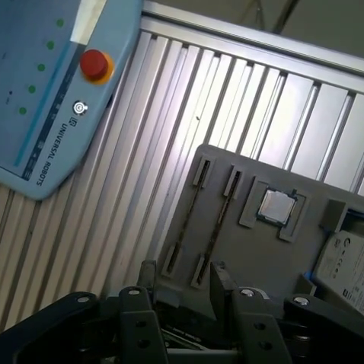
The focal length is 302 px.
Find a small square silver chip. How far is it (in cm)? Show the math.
Position in the image: (276, 206)
Edges: (262, 201), (290, 213)
Size in the image = √((290 − 262)² + (213 − 201)²) = 30 px
Real size ≈ 3.4 cm
Depth = focal length × real size / size in the image = 302 × 3.4 / 30 = 34.2 cm
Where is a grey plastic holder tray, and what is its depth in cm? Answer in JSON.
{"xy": [272, 256], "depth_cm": 34.6}
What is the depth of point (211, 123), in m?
0.354
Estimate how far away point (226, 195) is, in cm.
34.1
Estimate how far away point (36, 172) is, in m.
0.348
